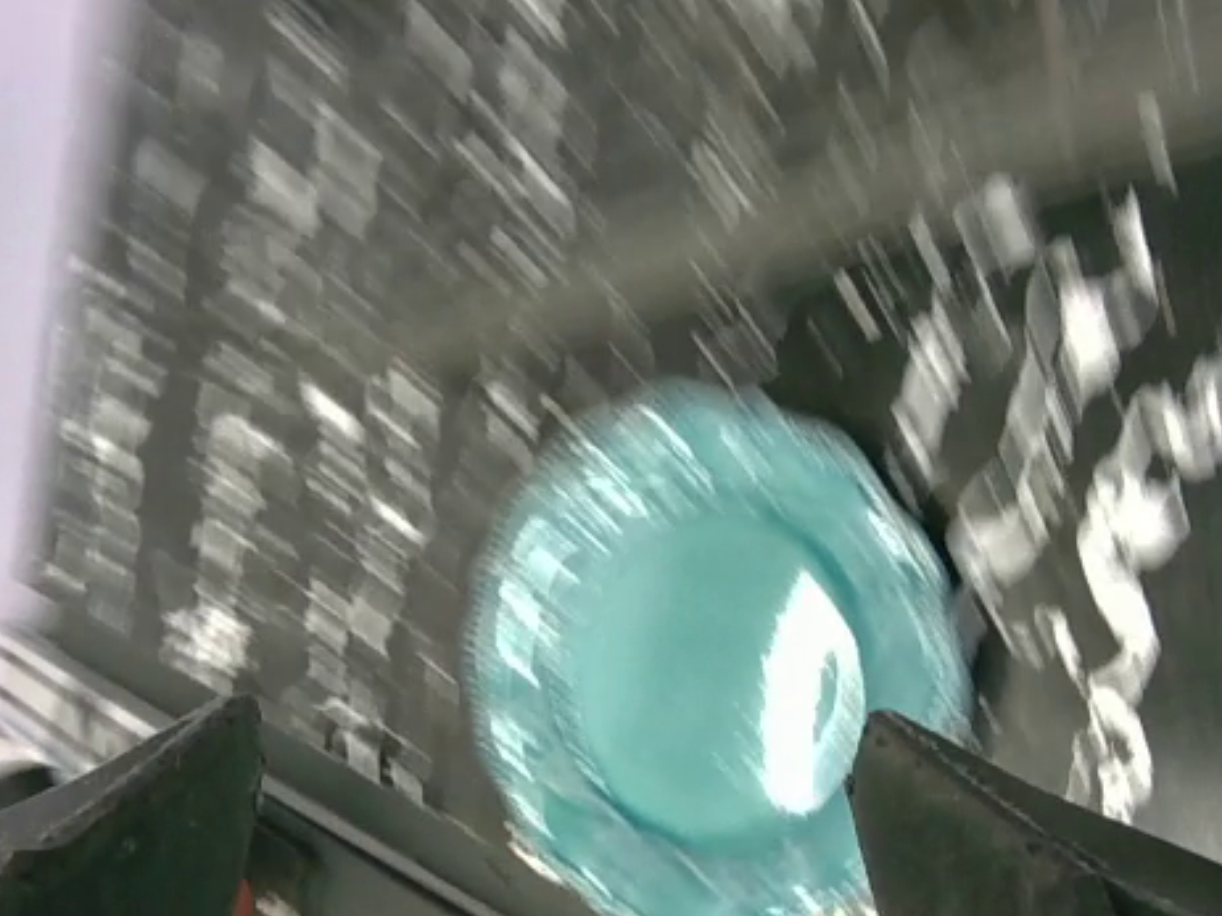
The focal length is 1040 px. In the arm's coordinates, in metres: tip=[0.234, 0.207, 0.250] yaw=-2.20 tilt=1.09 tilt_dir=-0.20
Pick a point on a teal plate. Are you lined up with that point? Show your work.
Teal plate: pixel (708, 666)
Where the gripper would land, going straight down: (1017, 690)
Error right in the picture ≈ -0.112 m
Error up in the picture ≈ 0.009 m
Picture right, in the arm's axes = (cos(yaw), sin(yaw)) = (cos(-2.20), sin(-2.20)) = (-0.589, -0.808)
Picture up, in the arm's axes = (-sin(yaw), cos(yaw)) = (0.808, -0.589)
Move = error right · picture right + error up · picture up = -0.112 · (-0.589, -0.808) + 0.009 · (0.808, -0.589) = (0.073, 0.085) m
Goal = tip + move = (0.234, 0.207) + (0.073, 0.085) = (0.307, 0.292) m
Length of the move = √(0.073² + 0.085²) = 0.112 m
Lined up (within 0.02 m)? 0.112 ≥ 0.02, so no
